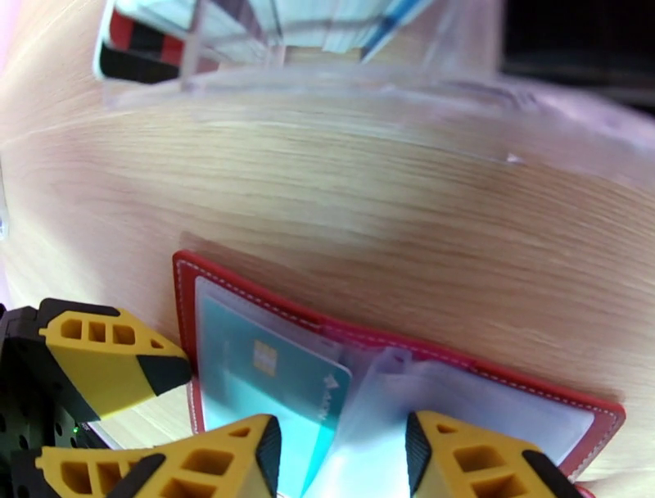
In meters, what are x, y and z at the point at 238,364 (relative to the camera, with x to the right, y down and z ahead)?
(-0.034, 0.036, 0.109)

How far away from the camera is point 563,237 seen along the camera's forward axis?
6.7cm

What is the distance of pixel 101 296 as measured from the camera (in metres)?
0.15

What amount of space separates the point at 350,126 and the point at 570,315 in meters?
0.07

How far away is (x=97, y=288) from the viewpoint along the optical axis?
154mm

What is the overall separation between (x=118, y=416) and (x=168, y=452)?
214 mm

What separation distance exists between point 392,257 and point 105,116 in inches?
5.43

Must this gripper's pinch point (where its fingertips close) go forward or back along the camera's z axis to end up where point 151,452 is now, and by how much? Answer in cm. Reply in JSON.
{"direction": "back", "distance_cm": 2.9}

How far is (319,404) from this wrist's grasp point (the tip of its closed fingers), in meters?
0.01

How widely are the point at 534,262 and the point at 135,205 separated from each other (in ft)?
0.46

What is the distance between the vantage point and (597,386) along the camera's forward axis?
0.07 m

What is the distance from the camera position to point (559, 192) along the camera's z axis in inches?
2.57

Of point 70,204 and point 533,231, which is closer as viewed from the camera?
point 533,231

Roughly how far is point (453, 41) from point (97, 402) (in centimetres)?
18.1

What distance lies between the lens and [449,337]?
3.37 inches

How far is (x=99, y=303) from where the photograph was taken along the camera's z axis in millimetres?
158

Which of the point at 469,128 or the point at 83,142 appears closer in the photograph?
the point at 469,128

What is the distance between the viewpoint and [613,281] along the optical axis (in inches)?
2.52

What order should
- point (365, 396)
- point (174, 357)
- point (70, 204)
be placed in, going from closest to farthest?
point (365, 396) < point (174, 357) < point (70, 204)

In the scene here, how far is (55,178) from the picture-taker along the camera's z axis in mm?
152

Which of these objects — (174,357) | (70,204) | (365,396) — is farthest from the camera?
(70,204)

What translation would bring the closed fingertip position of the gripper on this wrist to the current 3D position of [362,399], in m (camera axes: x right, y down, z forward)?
(0.004, -0.009, 0.002)

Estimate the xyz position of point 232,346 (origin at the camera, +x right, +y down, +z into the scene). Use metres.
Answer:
(-0.035, 0.029, 0.108)

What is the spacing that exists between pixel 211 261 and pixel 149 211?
37 millimetres

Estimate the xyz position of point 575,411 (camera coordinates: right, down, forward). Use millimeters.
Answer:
(69, 45, 73)

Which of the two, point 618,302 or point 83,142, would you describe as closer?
point 618,302

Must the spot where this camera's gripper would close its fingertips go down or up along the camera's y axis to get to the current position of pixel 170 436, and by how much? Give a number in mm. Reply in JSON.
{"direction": "down", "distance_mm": 60}
